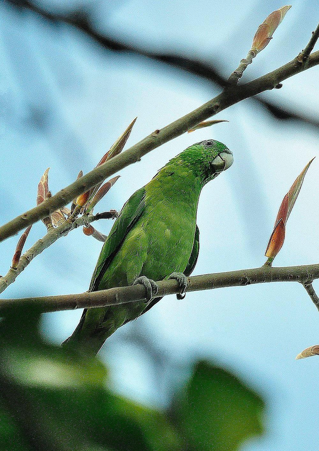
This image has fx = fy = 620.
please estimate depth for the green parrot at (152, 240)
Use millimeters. 595 millimeters
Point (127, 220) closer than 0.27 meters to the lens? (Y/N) N
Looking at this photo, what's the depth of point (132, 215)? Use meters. 0.616 meters
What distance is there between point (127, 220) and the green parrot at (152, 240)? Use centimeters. 3.7 centimeters
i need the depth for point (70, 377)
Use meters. 0.242 meters
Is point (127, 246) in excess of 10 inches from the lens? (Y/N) Y
